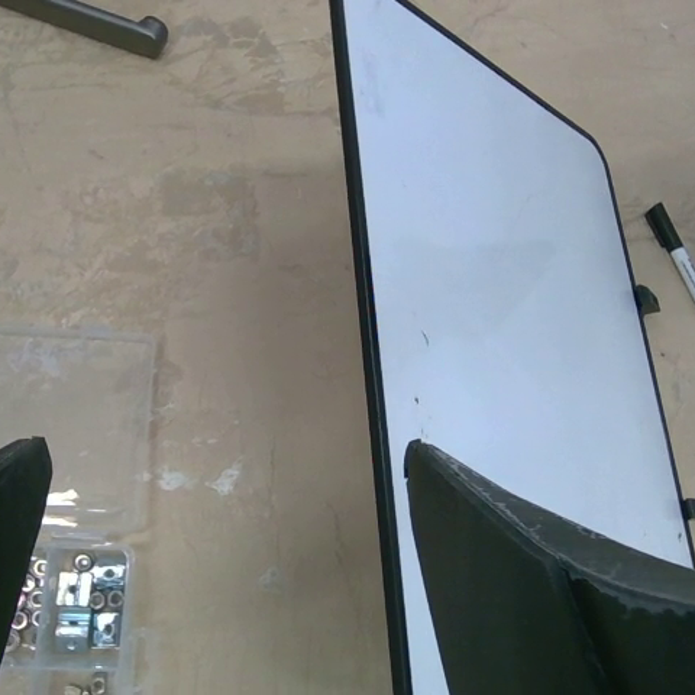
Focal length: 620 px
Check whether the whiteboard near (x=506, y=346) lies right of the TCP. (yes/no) yes
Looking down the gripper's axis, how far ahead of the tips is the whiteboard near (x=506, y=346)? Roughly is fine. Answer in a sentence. Along where the gripper points, the separation between its tips and the whiteboard near (x=506, y=346) is 13 cm.
